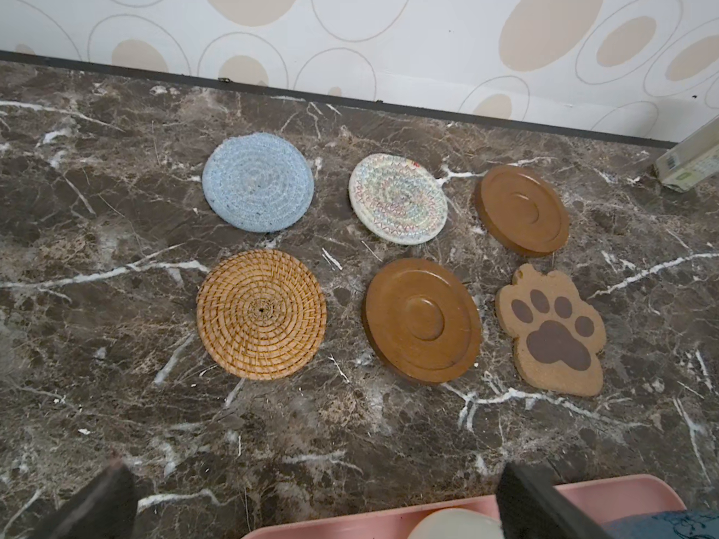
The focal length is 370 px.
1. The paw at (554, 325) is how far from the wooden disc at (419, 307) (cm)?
14.2
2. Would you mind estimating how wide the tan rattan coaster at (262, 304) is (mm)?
105
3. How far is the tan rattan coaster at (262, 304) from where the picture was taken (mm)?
306
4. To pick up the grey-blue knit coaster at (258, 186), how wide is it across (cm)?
10.4
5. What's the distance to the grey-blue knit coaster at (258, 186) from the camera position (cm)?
35.0
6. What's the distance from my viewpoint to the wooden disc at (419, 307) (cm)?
33.6
